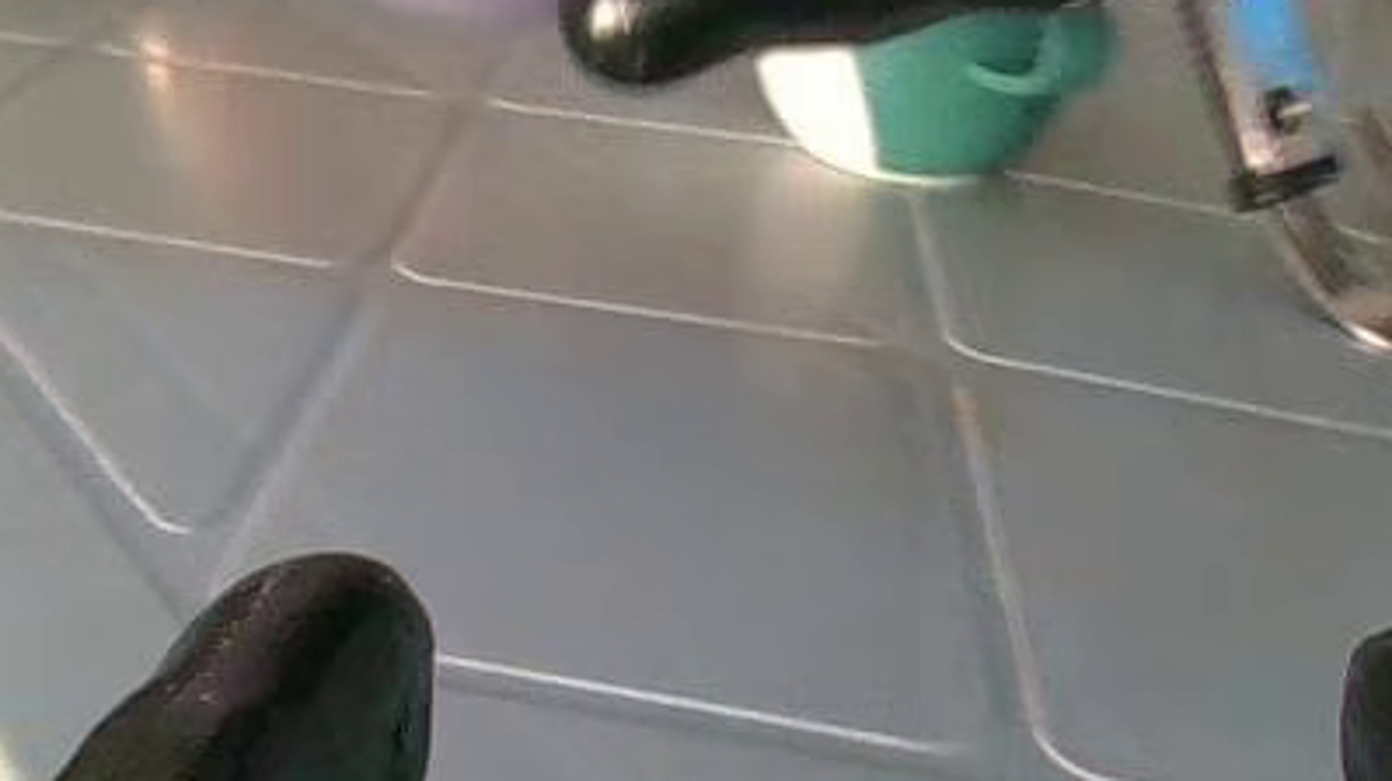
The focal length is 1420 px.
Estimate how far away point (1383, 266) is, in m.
0.305
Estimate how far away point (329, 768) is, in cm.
8.1
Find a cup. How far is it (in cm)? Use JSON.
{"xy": [947, 102], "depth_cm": 30.3}
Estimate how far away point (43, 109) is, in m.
0.320
